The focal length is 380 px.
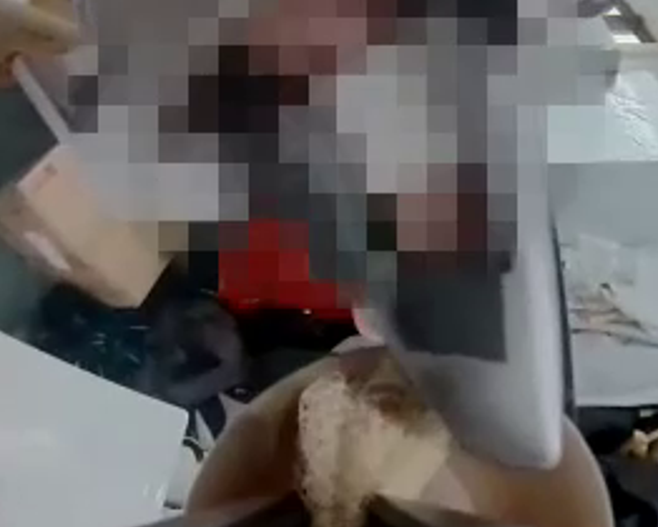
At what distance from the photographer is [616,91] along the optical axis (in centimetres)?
95.3

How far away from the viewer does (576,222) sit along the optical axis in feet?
3.384

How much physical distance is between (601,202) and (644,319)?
441 mm

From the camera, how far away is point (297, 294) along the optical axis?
2.928ft

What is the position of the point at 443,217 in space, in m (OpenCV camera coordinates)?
(0.020, -0.008, 0.064)

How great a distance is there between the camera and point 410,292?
0.238ft

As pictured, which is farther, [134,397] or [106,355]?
[106,355]

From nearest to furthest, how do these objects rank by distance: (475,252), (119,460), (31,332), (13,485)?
1. (475,252)
2. (13,485)
3. (119,460)
4. (31,332)

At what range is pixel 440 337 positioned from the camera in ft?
0.243

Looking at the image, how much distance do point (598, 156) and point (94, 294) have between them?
141.3 cm

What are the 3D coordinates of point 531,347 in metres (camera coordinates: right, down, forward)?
(0.039, 0.016, 0.065)

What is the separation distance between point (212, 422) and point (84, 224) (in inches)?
28.69

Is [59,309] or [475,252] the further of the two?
[59,309]

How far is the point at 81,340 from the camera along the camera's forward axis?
969 mm

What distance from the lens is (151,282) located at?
3.233 feet

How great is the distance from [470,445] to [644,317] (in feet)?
2.709

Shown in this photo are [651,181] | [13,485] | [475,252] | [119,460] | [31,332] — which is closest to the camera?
[475,252]

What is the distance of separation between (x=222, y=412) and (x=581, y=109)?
149.8 cm

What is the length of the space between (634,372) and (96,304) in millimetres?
1348

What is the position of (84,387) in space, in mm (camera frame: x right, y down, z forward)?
(-277, 133, 369)

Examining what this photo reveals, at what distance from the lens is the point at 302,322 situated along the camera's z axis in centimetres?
92.1

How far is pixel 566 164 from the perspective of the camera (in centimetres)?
88.3

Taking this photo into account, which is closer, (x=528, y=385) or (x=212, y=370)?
(x=528, y=385)
